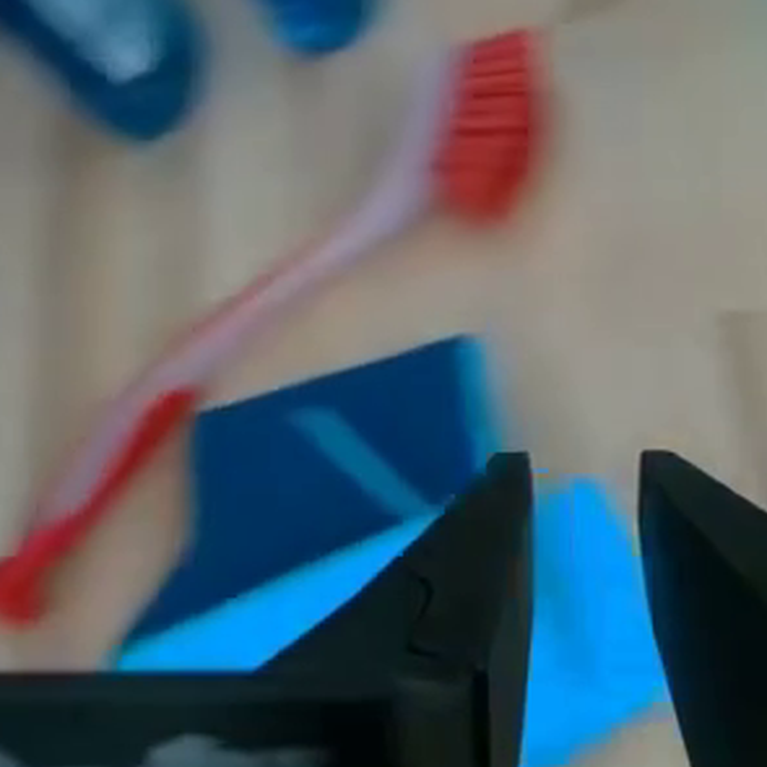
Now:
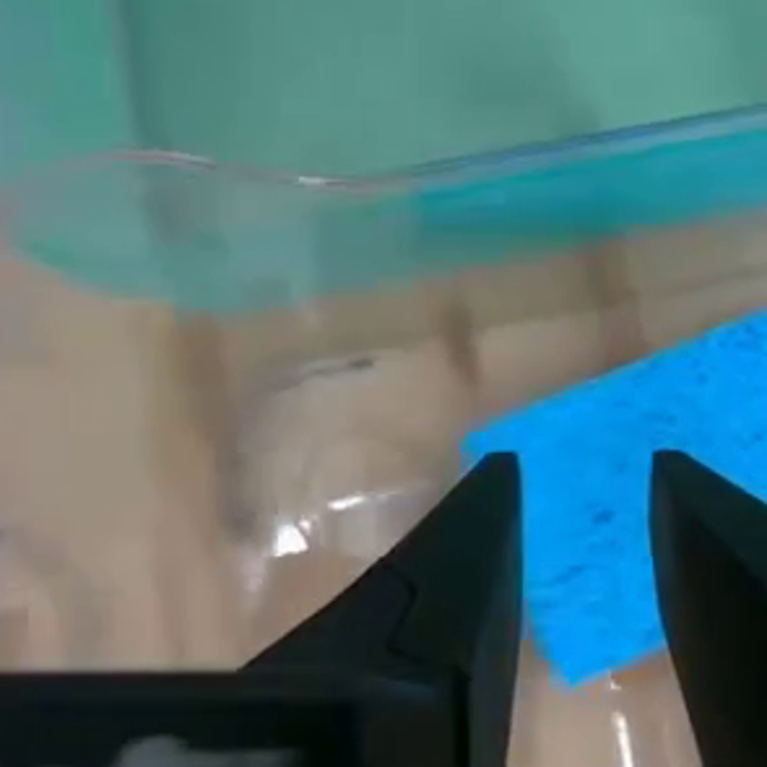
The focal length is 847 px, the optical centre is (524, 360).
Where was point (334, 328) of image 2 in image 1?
out of view
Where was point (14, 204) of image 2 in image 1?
[723, 35]
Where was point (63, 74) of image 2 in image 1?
out of view
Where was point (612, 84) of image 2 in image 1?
out of view
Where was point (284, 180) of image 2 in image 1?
out of view
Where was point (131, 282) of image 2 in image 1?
out of view
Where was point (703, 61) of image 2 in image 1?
out of view
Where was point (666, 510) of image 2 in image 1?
on the gripper
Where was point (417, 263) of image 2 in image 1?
out of view
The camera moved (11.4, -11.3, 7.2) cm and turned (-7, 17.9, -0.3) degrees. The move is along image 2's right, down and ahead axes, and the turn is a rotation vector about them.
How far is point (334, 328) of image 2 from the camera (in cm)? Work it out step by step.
Same point in image 1: out of view, so can't triangulate
Depth by eye: about 22.4 cm
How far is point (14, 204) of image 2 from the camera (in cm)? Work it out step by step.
Same point in image 1: (723, 35)
Lens distortion: small
Corrected for the turn = (723, 35) rotated by (7, -17.9, 0.3) degrees = (460, -80)
Shift in x = 460 - 14 = 446 px
Pixels from centre = 460 - 524 = -64 px
Depth = (focal length * move right - pixels from centre * move ahead) / shift = (847 * 11.4 - (-64) * 7.2) / 446 = (9655.8 - (-460.8)) / 446 = 10116.6 / 446 = 22.7 cm
